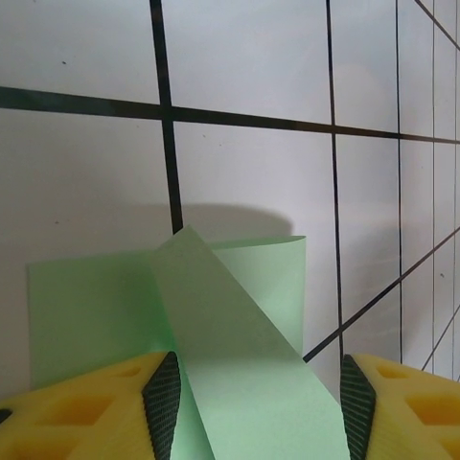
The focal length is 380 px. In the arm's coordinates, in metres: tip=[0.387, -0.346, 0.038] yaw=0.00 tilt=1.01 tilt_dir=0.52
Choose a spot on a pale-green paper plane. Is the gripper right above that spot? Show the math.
Pale-green paper plane: at (237, 326)
Going straight down, the gripper lands at: (259, 370)
Offset right in the image: about -0.004 m
Offset up in the image: about 0.012 m
Image right, in the arm's axes = (cos(yaw), sin(yaw)) = (cos(0.00), sin(0.00)) = (1.000, 0.000)
Image up, in the arm's axes = (-sin(yaw), cos(yaw)) = (0.000, 1.000)
Move = offset right * image right + offset up * image up = -0.004 * (1.000, 0.000) + 0.012 * (0.000, 1.000) = (-0.004, 0.012) m
Goal = tip + move = (0.387, -0.346) + (-0.004, 0.012) = (0.383, -0.334) m
Distance to move = sqrt((-0.004)^2 + 0.012^2) = 0.013 m
Lined up (within 0.02 m)? 0.013 < 0.02, so yes
